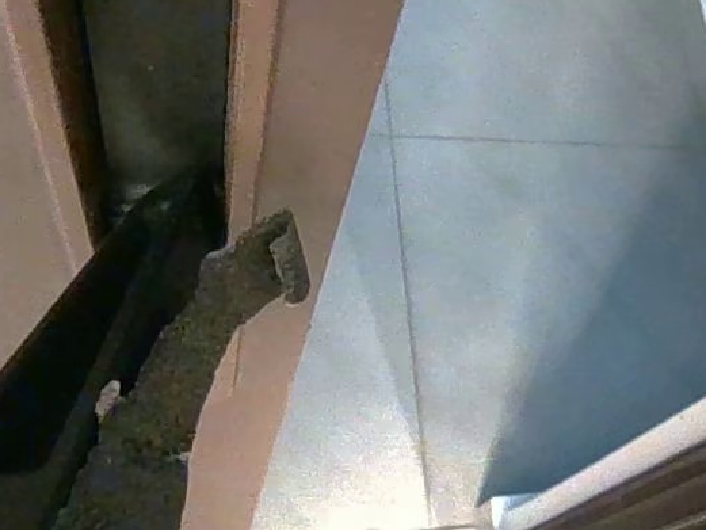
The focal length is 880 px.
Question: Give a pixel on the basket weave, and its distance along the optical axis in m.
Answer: No basket weave in this image

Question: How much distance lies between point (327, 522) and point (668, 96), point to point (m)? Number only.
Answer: 1.10

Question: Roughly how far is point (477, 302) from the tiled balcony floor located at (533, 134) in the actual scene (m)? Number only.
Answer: 0.38

